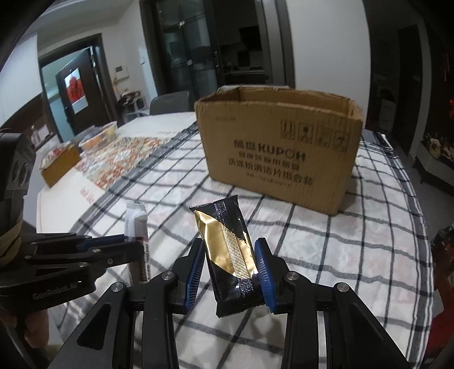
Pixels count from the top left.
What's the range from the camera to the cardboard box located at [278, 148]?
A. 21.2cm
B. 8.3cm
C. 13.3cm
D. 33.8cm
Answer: A.
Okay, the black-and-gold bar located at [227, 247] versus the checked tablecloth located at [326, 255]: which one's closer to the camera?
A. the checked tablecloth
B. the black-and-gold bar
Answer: B.
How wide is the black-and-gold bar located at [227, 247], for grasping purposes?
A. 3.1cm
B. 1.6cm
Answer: A.
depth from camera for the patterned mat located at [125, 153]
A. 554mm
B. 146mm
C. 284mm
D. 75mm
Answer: A.
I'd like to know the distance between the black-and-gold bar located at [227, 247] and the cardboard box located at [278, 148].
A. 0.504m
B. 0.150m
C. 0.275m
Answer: B.
